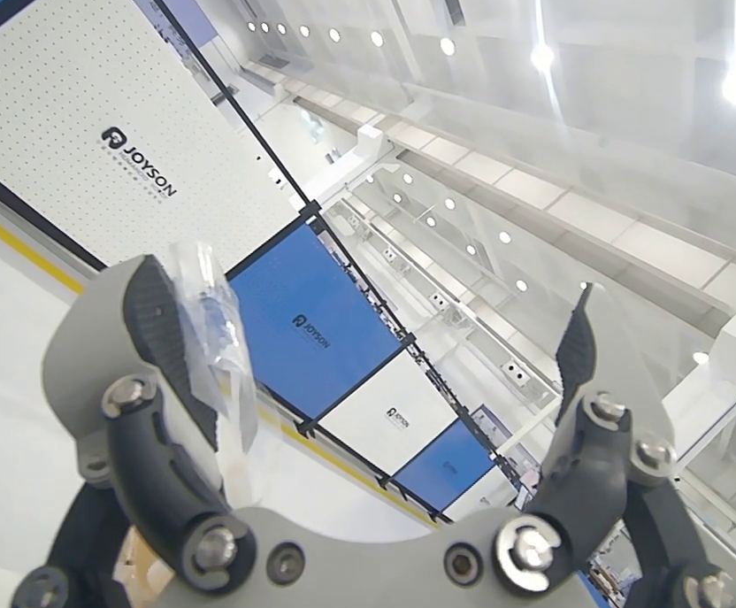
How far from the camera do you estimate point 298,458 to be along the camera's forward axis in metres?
2.918

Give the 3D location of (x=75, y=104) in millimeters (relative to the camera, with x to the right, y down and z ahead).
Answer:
(-1252, -844, 1714)

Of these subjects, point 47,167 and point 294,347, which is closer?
point 47,167

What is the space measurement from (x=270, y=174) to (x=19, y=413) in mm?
1503

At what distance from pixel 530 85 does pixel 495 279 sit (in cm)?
600.2

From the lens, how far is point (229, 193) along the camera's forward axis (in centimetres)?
218.6

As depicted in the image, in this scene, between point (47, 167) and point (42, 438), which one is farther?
point (47, 167)

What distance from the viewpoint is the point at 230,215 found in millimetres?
2251

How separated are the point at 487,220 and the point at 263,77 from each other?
9.514 m

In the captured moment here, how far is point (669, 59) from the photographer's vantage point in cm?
624.8

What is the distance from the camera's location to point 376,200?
14374mm

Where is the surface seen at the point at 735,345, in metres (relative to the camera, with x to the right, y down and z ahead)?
(5.580, 0.662, 6.142)

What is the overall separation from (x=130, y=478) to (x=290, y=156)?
15.107 metres

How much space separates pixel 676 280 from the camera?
722.5cm

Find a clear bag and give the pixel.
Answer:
[215, 348]

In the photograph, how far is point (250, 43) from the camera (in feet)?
48.244

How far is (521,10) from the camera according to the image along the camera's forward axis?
775.0 centimetres

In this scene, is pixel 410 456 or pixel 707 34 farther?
pixel 707 34
